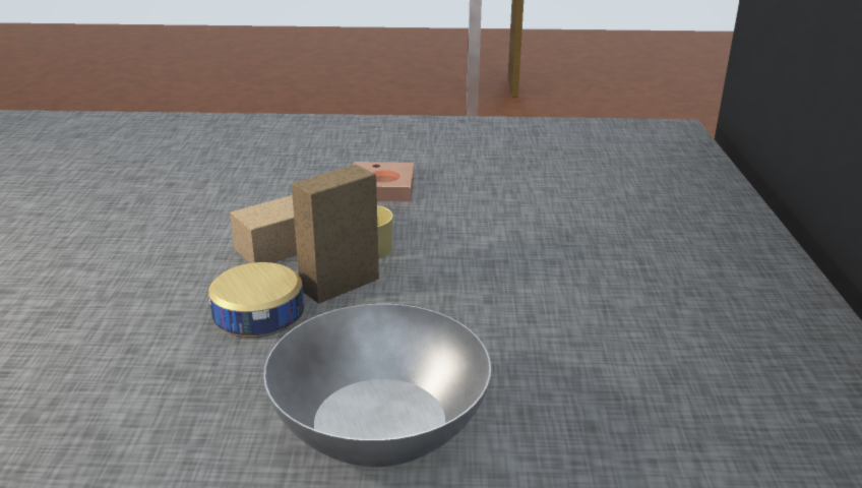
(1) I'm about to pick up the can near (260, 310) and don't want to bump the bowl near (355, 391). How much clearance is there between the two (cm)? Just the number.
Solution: 8
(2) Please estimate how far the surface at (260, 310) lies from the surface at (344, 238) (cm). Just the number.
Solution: 11
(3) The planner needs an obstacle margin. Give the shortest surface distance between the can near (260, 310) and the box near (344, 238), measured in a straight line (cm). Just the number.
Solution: 1
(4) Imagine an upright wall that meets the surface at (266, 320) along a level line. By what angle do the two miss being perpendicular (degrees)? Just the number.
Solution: 90
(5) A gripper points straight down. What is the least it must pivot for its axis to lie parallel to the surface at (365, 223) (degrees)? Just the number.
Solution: 0
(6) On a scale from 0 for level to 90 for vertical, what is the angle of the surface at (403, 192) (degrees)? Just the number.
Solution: 89
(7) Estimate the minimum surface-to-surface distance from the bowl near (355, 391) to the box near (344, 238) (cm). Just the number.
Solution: 11
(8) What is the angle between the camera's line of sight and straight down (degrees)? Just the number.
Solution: 62
